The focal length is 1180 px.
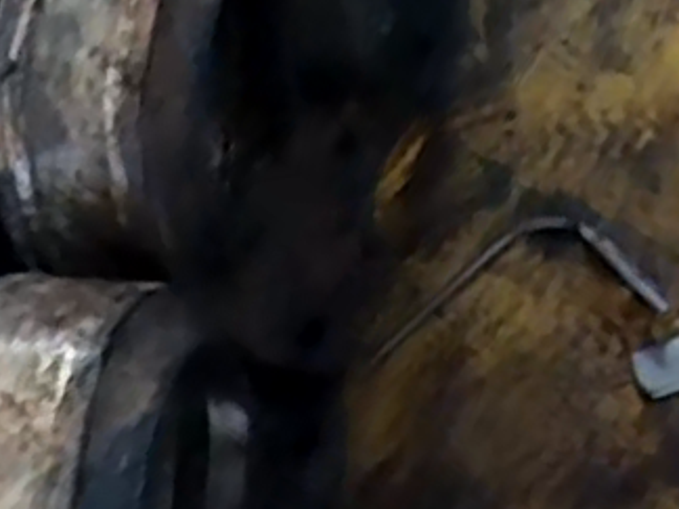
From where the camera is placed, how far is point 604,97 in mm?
931

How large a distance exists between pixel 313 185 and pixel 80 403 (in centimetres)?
33.6

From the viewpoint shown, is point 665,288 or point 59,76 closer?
point 59,76

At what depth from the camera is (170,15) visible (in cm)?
61.4

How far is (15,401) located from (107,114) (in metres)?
0.148

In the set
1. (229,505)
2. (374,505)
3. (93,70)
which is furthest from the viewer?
(374,505)

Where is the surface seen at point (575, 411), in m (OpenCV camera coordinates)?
(0.166, 0.110, 0.813)

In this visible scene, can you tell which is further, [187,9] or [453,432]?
[453,432]

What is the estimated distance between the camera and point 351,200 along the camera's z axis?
2.892ft

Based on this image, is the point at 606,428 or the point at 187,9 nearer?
the point at 187,9

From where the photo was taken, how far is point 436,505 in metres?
0.801

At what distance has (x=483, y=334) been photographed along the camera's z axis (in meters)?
0.860

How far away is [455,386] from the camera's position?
32.36 inches

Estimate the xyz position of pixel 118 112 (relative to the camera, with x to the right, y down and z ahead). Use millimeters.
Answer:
(-106, -69, 596)

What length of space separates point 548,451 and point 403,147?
0.258 m

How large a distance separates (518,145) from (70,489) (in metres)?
0.511

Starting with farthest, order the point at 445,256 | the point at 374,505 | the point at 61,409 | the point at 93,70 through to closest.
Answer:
the point at 445,256 → the point at 374,505 → the point at 93,70 → the point at 61,409

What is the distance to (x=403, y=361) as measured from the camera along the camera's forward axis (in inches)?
33.08

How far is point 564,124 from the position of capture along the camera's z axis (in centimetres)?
92.3

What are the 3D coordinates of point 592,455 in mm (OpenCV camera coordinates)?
(175, 140, 802)

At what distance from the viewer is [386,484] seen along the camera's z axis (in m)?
0.805

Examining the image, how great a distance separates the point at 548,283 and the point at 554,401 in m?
0.097

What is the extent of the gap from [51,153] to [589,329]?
1.352ft
